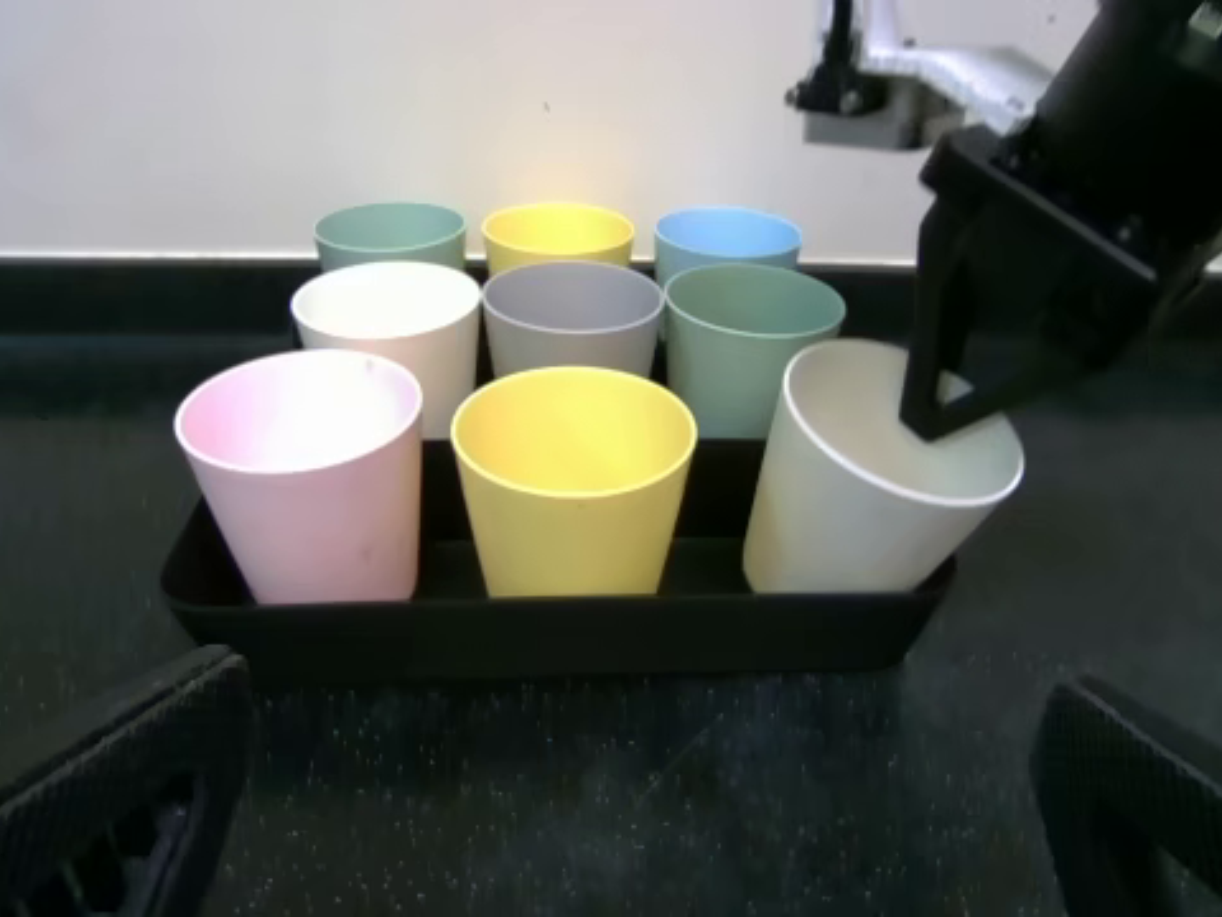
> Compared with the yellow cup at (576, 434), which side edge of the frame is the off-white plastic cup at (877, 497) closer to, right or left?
right
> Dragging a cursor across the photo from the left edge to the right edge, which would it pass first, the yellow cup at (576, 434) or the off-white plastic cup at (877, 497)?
the yellow cup
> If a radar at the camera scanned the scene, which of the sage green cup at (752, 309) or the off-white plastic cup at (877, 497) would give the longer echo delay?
the sage green cup
